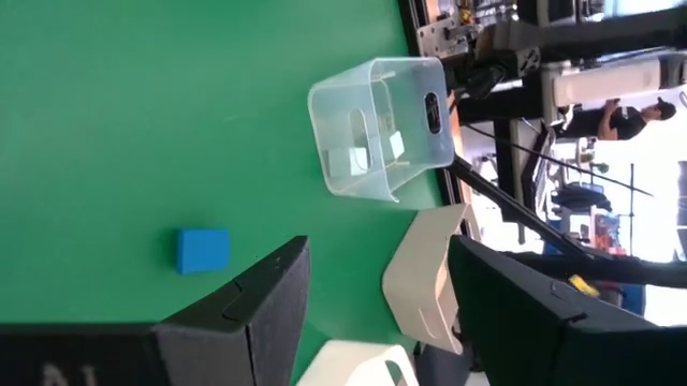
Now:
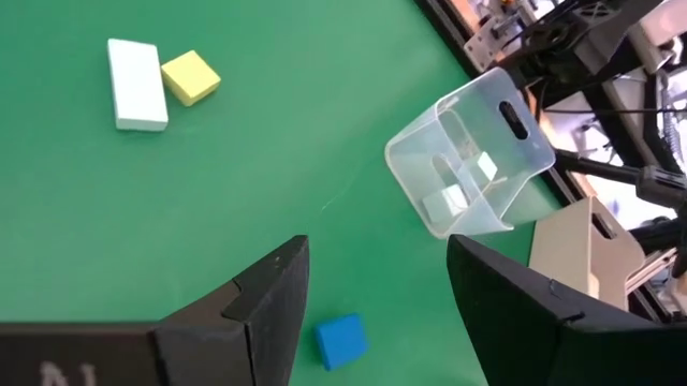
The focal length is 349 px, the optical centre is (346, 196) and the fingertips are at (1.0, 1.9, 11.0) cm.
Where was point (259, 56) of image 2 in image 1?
out of view
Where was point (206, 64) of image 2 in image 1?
out of view
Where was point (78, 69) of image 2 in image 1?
out of view
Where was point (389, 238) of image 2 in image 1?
[285, 175]
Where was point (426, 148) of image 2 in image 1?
[350, 105]
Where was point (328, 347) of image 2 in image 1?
[186, 252]
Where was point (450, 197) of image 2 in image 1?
[354, 157]
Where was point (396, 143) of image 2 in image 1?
[323, 88]
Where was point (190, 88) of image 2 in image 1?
out of view
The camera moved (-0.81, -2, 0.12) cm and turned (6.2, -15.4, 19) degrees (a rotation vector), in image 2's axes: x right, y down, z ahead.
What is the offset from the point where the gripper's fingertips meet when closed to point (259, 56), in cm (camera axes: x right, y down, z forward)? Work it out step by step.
Same point in image 1: out of view, so can't triangulate
Depth by eye ≈ 30.9 cm
Right of the camera = (x - centre x) × depth / focal length = (259 - 346) × 30.9 / 349 = -7.7 cm
Down from the camera = (y - centre y) × depth / focal length = (56 - 196) × 30.9 / 349 = -12.4 cm
Offset = (right, down, depth) - fingertips = (-7.7, -12.4, 30.9) - (1.0, 1.9, 11.0) = (-8.7, -14.3, 19.9) cm
Between the fingers? no
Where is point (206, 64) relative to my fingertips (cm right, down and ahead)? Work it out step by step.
Same point in image 1: out of view, so can't triangulate
Depth by eye ≈ 25.8 cm
Right of the camera = (x - centre x) × depth / focal length = (206 - 346) × 25.8 / 349 = -10.3 cm
Down from the camera = (y - centre y) × depth / focal length = (64 - 196) × 25.8 / 349 = -9.8 cm
Offset = (right, down, depth) - fingertips = (-10.3, -9.8, 25.8) - (1.0, 1.9, 11.0) = (-11.3, -11.7, 14.8) cm
Between the fingers? no
